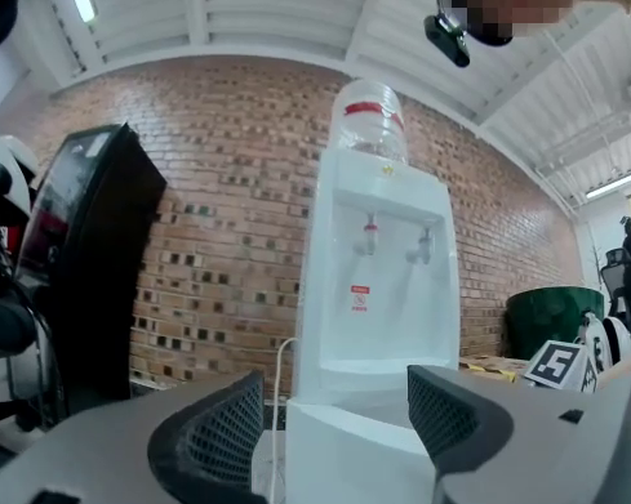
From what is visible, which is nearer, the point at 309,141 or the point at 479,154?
the point at 309,141

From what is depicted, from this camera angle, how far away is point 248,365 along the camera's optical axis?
2.330 feet

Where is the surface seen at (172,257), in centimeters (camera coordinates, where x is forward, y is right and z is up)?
(78.2, -63.8, -1.0)

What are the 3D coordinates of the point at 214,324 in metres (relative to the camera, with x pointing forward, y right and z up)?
(0.738, -0.423, -0.289)

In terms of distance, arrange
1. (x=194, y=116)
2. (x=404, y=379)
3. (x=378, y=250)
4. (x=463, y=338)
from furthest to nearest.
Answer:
(x=194, y=116) > (x=463, y=338) > (x=378, y=250) > (x=404, y=379)

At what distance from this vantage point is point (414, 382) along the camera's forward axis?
0.072m

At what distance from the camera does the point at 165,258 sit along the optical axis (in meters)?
0.775

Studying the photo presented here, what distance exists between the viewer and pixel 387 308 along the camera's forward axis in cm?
31.4

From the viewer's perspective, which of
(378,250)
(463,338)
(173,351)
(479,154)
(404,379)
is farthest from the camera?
(479,154)

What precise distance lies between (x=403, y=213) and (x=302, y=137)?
0.972 metres

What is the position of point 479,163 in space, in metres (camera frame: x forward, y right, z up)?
(1.416, 1.520, 0.903)

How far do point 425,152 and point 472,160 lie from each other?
650mm

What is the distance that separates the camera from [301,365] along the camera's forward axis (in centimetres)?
24.9

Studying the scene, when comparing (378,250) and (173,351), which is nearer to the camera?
(378,250)

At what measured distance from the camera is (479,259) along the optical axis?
108.0 cm

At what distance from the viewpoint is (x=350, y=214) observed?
0.333 meters

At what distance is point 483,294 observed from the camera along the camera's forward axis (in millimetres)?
1010

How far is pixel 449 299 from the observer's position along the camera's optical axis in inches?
12.17

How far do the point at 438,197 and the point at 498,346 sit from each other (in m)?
1.403

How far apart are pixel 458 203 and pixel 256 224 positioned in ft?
4.422

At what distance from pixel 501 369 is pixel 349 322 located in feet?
2.778

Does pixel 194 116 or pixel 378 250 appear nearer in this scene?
pixel 378 250

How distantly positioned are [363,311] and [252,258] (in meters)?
0.646
